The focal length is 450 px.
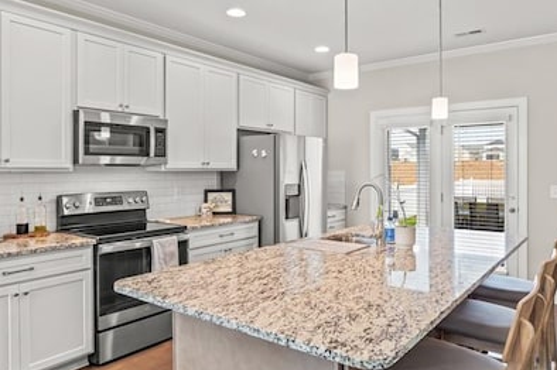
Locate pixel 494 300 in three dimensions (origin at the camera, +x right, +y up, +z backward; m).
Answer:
(1.30, -0.69, -2.62)

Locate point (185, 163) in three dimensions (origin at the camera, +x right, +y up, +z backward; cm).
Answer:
(-84, 20, -417)

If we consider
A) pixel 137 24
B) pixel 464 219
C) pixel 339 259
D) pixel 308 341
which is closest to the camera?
pixel 308 341

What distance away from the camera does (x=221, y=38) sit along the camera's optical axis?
15.0 feet

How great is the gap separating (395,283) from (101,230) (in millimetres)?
2464

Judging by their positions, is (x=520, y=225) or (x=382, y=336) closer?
(x=382, y=336)

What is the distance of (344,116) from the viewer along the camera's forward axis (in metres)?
5.80

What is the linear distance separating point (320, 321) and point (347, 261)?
88cm

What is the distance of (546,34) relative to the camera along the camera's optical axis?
13.8 feet

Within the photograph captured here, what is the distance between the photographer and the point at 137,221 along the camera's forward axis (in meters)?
4.03

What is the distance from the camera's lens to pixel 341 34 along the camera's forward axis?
4.31 m

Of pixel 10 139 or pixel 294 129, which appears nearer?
pixel 10 139

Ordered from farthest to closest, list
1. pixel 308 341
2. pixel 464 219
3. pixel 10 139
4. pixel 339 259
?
pixel 464 219 → pixel 10 139 → pixel 339 259 → pixel 308 341

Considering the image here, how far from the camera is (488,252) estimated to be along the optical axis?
2.43 m

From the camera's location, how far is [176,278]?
1.93m

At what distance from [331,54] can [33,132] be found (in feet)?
10.4

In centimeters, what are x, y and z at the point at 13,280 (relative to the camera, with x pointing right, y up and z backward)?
(-154, -56, -274)

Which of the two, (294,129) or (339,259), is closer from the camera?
(339,259)

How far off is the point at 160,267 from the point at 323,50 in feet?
9.45

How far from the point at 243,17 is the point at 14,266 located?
259 cm

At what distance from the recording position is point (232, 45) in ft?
15.9

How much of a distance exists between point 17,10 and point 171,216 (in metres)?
2.13

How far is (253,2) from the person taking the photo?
140 inches
